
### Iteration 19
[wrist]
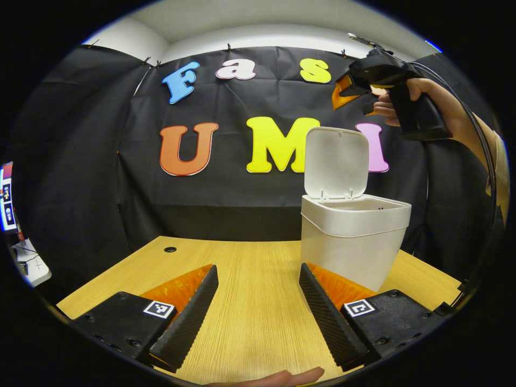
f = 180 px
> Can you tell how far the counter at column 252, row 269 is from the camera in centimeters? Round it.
47
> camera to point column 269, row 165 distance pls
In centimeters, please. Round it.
69
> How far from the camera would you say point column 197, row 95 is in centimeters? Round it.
69
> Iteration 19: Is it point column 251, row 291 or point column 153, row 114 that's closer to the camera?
point column 251, row 291
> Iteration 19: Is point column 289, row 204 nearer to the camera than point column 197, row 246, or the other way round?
point column 197, row 246

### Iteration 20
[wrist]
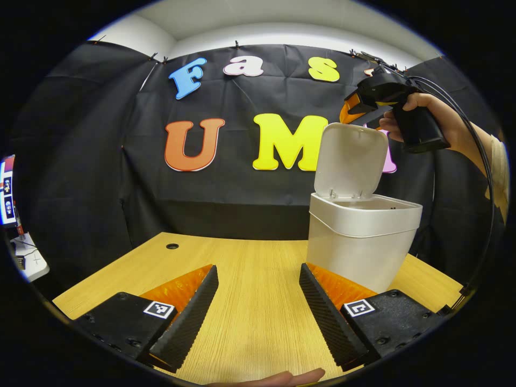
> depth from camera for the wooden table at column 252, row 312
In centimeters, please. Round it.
27
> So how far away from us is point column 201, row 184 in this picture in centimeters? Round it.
69
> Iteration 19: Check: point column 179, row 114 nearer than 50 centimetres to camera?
No
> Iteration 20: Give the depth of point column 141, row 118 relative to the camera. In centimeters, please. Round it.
66
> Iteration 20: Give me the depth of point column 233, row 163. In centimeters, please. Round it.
69
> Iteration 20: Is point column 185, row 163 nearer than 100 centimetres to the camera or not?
Yes
